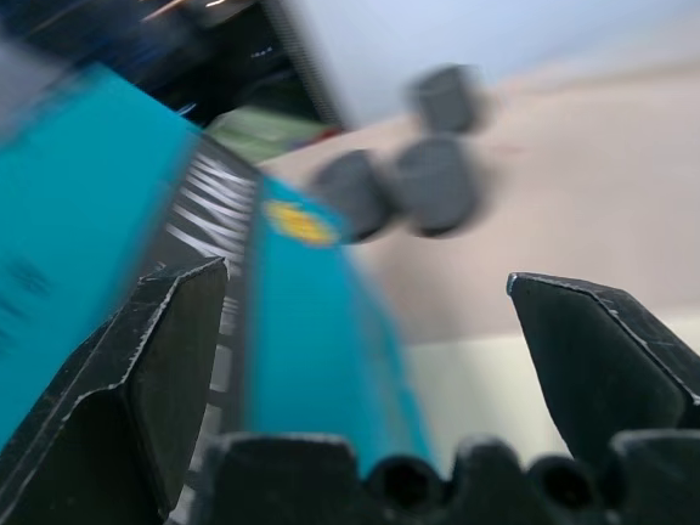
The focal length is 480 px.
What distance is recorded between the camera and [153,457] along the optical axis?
0.06 meters

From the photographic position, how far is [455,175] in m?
0.35

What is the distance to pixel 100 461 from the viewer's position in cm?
5.7

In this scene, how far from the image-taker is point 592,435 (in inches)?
2.99

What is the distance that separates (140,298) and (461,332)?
0.771ft

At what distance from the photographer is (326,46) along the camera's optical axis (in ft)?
2.48

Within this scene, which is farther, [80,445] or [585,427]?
[585,427]

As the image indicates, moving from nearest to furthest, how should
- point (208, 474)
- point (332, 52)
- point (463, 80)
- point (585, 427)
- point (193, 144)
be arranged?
point (208, 474) → point (585, 427) → point (193, 144) → point (463, 80) → point (332, 52)

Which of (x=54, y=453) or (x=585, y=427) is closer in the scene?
(x=54, y=453)

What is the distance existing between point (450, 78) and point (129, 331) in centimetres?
47.6

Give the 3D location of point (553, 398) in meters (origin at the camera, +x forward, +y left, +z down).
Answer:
(0.088, -0.037, 0.025)

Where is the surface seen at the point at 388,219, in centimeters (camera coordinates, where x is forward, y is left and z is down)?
(40.8, -3.3, -3.7)

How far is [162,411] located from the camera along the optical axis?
66mm

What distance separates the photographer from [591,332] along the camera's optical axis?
7.6 centimetres

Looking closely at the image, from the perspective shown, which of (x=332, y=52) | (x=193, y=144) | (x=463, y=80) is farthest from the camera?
(x=332, y=52)

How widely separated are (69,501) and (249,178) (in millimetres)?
189

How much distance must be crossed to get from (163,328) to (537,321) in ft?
0.23

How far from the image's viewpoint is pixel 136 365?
6.0 cm

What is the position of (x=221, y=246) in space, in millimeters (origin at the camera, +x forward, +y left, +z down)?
(182, 49, -6)

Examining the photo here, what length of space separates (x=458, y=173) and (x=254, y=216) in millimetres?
195

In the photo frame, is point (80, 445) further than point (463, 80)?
No

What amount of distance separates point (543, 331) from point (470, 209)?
289 millimetres

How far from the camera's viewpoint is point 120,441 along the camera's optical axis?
0.200ft
